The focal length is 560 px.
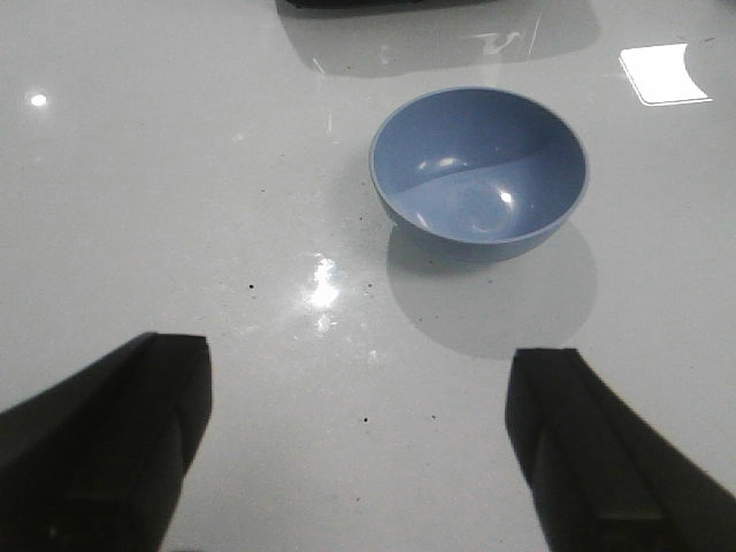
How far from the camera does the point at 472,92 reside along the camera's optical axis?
0.40 meters

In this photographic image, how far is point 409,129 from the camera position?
39.5cm

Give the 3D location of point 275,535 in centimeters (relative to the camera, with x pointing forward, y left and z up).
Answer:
(28.6, 4.7, -14.3)

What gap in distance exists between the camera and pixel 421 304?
1.175ft

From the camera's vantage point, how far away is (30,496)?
0.07 m

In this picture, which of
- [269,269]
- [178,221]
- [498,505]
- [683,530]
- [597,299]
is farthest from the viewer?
[178,221]

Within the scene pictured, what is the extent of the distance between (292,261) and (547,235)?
165 mm

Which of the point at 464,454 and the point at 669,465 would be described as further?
the point at 464,454

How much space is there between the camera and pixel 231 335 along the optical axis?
13.84 inches

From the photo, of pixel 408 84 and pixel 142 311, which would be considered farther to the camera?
pixel 408 84

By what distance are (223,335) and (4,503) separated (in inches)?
11.57

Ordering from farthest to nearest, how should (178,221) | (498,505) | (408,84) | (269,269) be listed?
(408,84)
(178,221)
(269,269)
(498,505)

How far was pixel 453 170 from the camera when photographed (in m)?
0.41

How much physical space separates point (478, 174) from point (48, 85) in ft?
1.27

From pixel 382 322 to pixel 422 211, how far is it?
0.09 metres

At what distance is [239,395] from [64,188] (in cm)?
22.8

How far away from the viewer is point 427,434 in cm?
31.1

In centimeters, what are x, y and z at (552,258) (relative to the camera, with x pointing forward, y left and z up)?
(37.5, -12.2, -0.5)

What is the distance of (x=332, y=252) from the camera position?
1.263 ft

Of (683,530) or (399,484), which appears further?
(399,484)

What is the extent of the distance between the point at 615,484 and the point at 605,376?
275 millimetres

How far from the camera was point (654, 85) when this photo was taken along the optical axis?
0.47 m

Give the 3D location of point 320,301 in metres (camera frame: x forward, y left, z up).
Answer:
(0.362, 0.031, -0.033)
